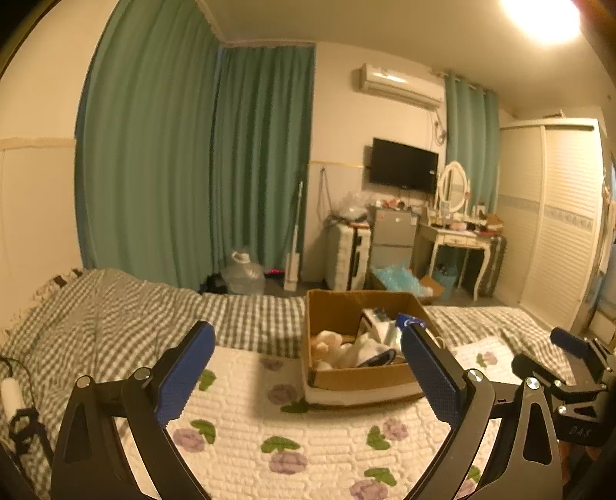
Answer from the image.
- Along the viewing direction, how far away is the spot @ (327, 346)?
- 37 centimetres
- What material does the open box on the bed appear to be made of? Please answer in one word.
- Cardboard
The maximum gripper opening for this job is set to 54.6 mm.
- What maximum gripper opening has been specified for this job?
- The maximum gripper opening is specified as 54.6 mm.
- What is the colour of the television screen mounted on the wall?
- Black
- how far the point at (360, 155) from the point at (343, 313)
- 195 centimetres
- Measure the spot @ (327, 346) to the point at (423, 256), straight line.
- 204 centimetres
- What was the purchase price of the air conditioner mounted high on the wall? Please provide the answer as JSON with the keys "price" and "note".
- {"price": null, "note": "The purchase price cannot be determined from the photo."}
- The point at (437, 409) or the point at (480, 201): which one is nearer the camera?
- the point at (437, 409)
